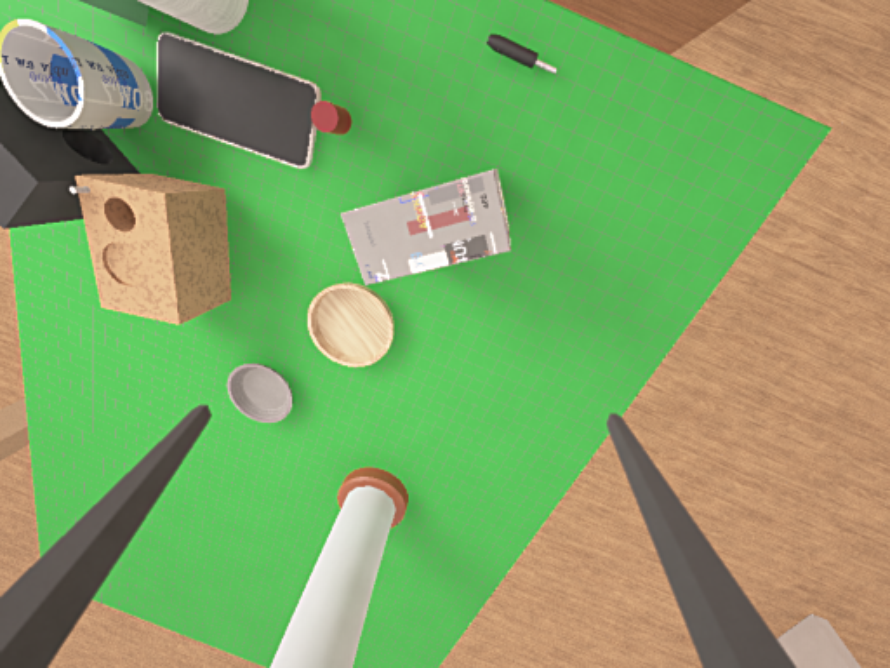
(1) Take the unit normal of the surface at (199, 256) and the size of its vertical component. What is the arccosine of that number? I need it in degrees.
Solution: About 90°
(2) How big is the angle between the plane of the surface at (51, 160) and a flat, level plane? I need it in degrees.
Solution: About 90°
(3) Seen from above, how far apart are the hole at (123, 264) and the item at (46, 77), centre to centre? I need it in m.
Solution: About 0.146 m
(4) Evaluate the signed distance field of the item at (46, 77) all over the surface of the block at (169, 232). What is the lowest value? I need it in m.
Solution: About 0.035 m
